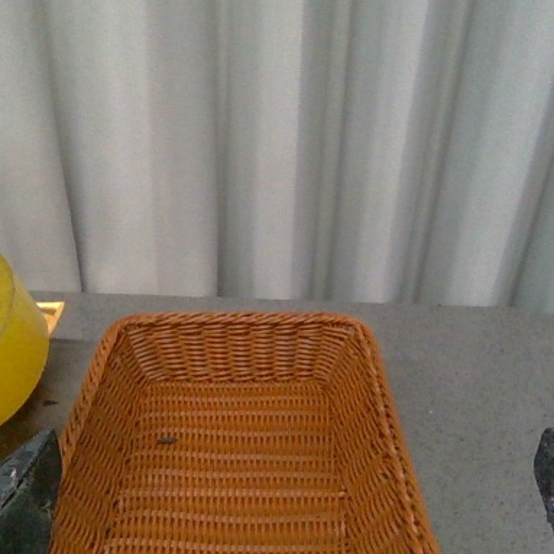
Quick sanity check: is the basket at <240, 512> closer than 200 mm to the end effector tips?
no
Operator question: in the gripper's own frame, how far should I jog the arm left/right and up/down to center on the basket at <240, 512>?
8 mm to the left, 263 mm down
